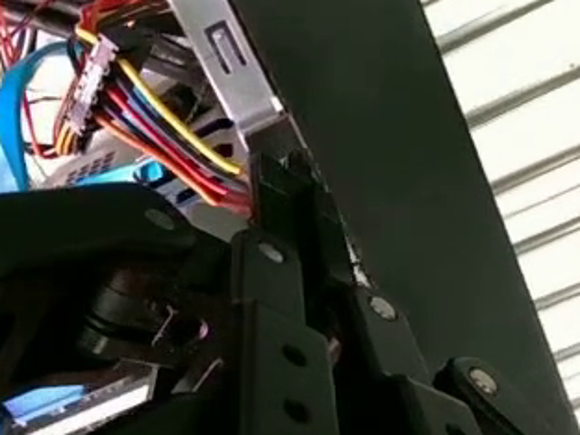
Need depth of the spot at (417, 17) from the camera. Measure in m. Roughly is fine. 0.16m
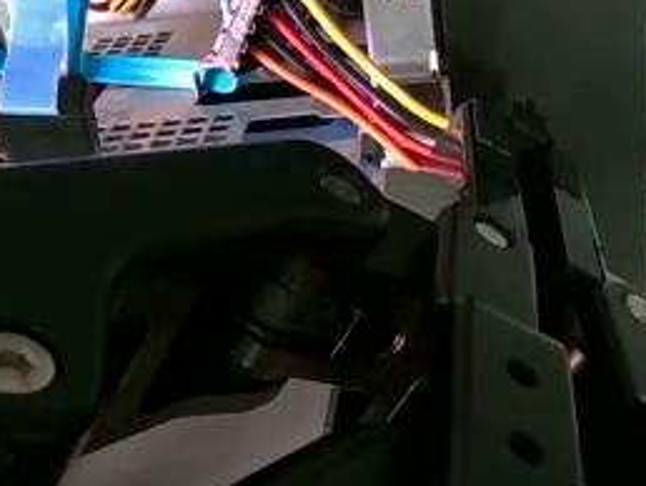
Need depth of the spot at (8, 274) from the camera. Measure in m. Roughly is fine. 0.08m
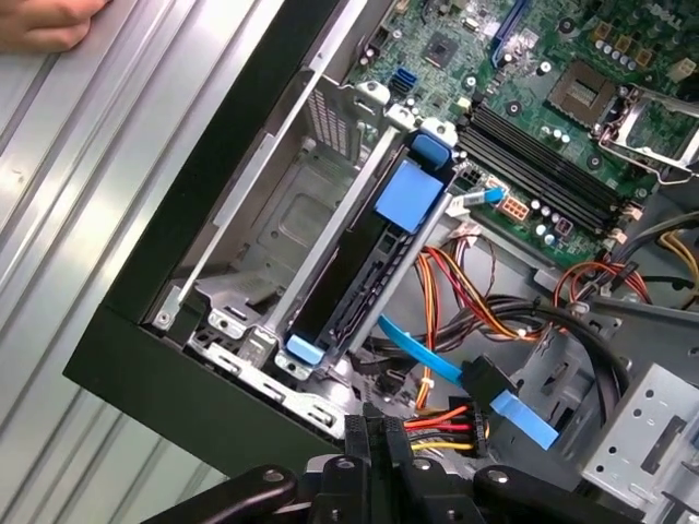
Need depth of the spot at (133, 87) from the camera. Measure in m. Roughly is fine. 0.35m
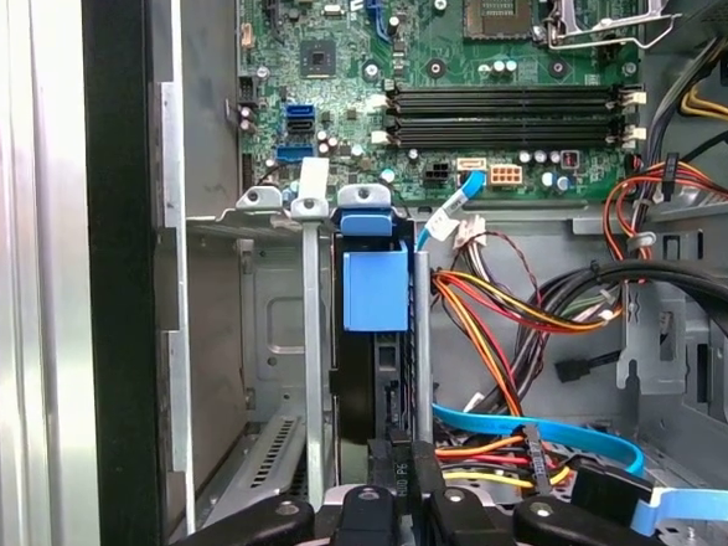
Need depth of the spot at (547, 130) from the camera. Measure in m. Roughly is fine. 0.29m
